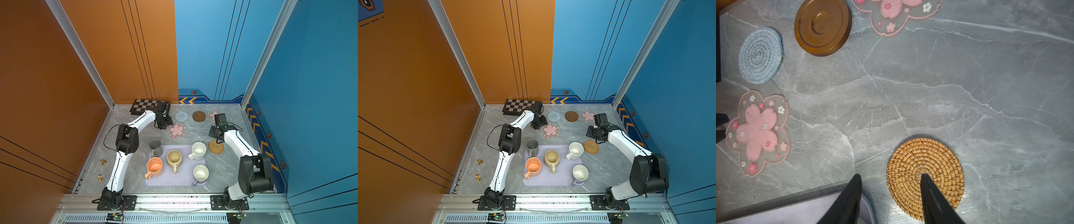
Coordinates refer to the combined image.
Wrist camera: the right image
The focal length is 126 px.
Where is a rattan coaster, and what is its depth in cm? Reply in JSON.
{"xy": [925, 159], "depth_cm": 18.5}
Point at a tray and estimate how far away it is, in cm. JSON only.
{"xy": [793, 211], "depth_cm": 21.7}
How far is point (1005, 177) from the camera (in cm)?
16.9
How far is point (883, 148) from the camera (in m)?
0.201
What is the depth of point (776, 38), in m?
0.246
